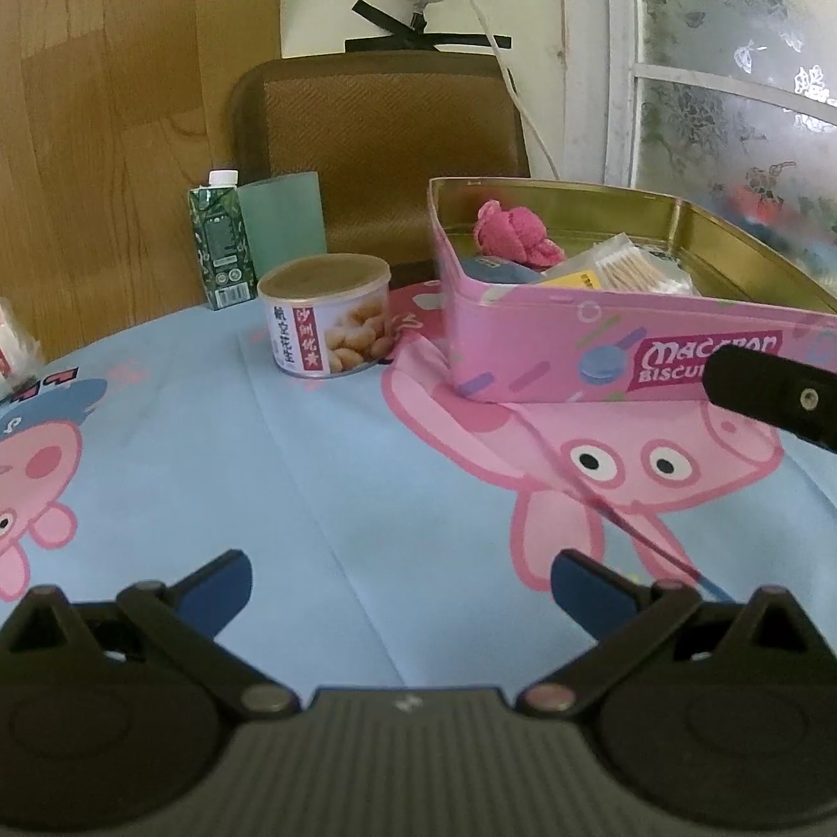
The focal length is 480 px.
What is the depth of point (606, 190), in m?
0.447
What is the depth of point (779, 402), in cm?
9.2
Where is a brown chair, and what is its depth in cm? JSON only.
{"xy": [384, 142], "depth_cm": 45.3}
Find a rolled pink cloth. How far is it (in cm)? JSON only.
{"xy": [516, 234], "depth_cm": 38.7}
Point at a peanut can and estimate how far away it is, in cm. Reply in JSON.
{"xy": [329, 316], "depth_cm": 26.4}
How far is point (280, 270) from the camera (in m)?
0.302
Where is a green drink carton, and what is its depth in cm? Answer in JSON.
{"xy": [221, 242], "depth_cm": 38.9}
